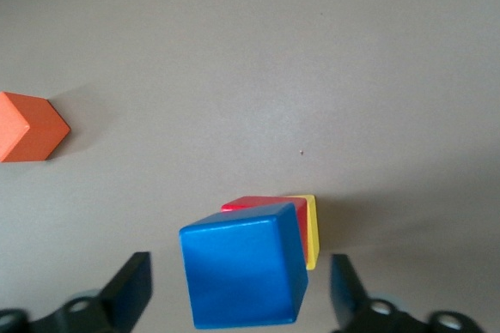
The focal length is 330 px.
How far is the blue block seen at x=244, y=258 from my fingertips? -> 0.6 inches.
